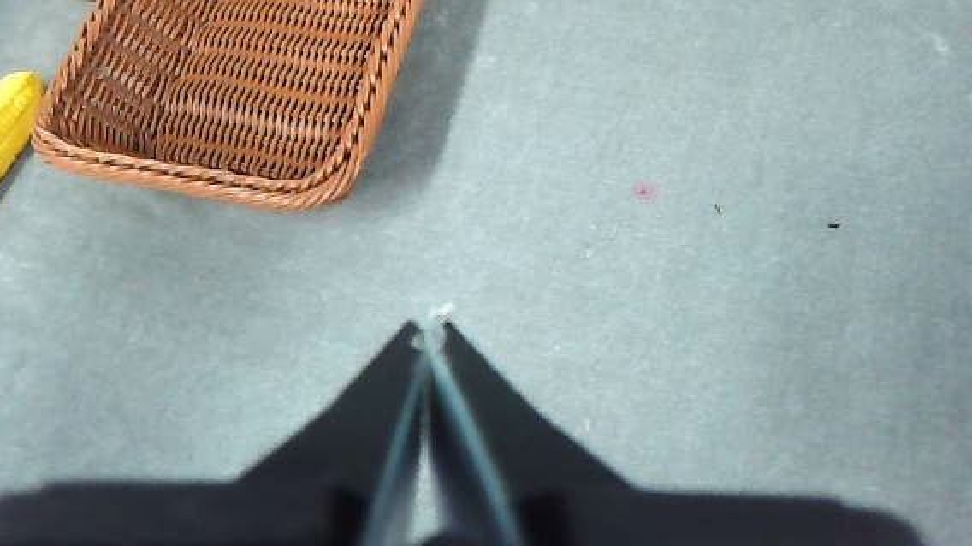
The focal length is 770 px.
How far forward of the tool tip is the brown wicker basket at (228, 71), along the tool axis? -> Approx. 35.0 centimeters
How far left/right must the TCP travel to sit in line with the brown wicker basket? -> 12.7 centimeters left
